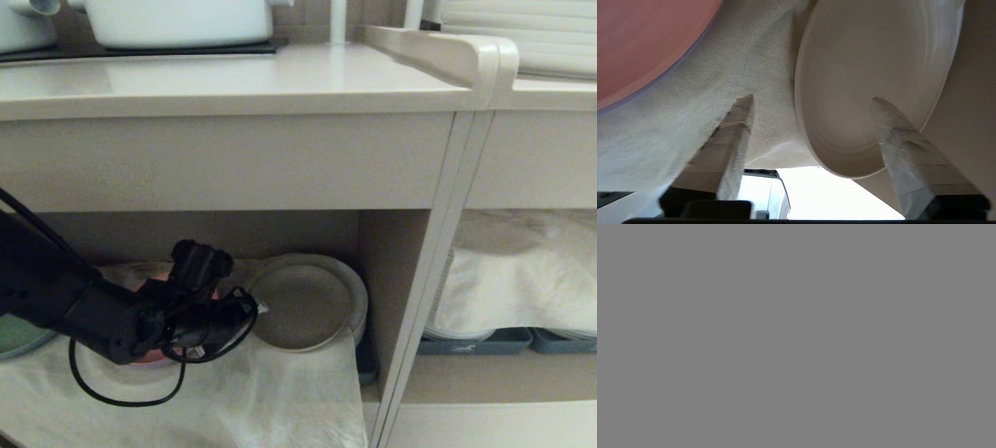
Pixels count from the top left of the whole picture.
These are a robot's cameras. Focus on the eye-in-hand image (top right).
closer one (point 838,61, point 800,30): Point 800,30.
depth order point 750,186 vs point 674,107 - farther: Point 750,186.
distance point 759,29 to point 674,107: 0.06 metres.
point 759,29-to-point 958,59 depth gap: 0.15 metres.
